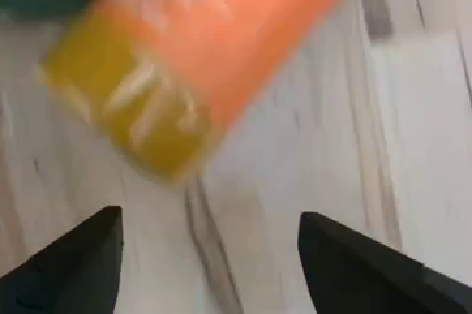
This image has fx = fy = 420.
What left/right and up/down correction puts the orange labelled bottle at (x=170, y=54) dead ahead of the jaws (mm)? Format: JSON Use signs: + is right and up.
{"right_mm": -11, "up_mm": 45}
